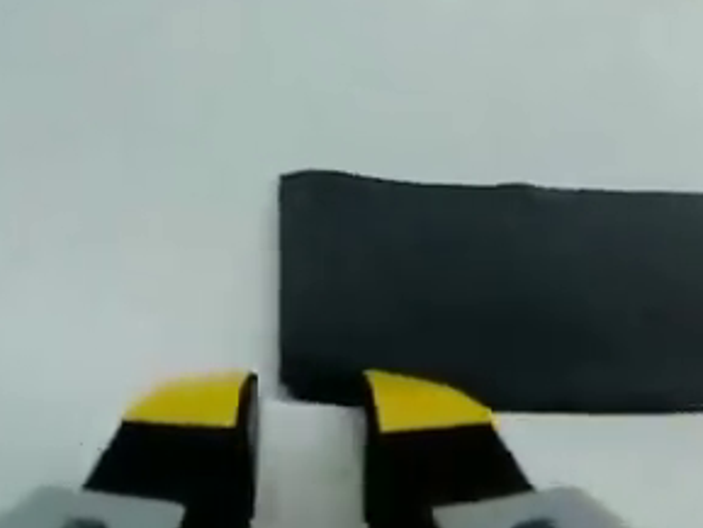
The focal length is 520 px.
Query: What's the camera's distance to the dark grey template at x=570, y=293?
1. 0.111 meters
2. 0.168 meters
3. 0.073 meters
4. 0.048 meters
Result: 2
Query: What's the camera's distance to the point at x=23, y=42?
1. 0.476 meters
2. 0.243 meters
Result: 2
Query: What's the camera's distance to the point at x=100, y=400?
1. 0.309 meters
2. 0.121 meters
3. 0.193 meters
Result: 2
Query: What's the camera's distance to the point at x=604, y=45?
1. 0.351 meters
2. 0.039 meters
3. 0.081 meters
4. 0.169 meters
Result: 1
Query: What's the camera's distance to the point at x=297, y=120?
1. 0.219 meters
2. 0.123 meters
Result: 1
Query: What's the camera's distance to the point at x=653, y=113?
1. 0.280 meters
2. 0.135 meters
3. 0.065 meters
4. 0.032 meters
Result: 1
